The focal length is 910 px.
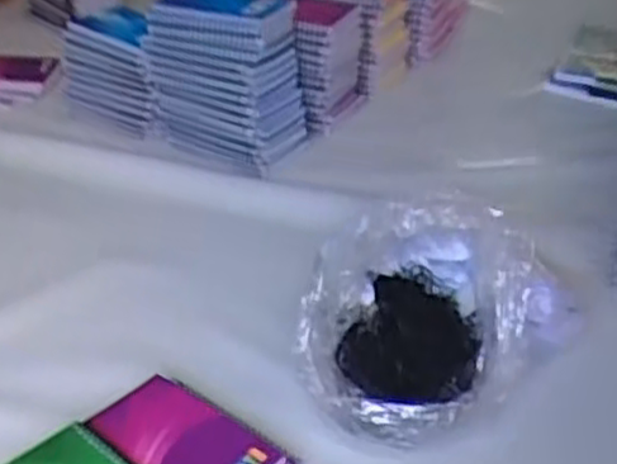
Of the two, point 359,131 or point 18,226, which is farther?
point 359,131

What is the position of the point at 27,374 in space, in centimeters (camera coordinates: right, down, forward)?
(-22.4, 11.3, 71.2)

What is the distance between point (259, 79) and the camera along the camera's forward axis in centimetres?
92.6

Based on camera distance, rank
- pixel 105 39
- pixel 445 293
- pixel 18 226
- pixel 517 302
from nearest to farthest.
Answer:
pixel 517 302 → pixel 445 293 → pixel 18 226 → pixel 105 39

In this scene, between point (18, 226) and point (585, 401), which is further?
point (18, 226)

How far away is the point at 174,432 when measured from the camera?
60.1 centimetres

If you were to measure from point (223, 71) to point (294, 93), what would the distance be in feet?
0.305

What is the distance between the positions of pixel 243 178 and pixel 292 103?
0.103 m

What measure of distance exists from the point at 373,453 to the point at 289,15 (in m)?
0.490

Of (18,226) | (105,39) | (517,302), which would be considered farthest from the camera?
(105,39)

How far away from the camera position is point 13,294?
0.800m

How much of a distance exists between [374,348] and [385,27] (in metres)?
0.545

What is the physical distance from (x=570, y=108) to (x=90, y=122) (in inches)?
22.44

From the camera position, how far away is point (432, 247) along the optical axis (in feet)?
2.258

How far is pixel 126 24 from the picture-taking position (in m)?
1.008

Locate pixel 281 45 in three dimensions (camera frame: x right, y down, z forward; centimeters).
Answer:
(-2.8, -19.4, 94.8)

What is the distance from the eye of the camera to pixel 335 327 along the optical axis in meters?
0.622

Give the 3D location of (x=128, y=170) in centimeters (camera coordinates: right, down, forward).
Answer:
(-18.8, -6.4, 94.4)

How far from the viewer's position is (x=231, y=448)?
60.0 centimetres

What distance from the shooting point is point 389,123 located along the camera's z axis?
3.348 feet

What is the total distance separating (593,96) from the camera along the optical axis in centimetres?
111.8

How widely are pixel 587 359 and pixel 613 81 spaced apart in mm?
512
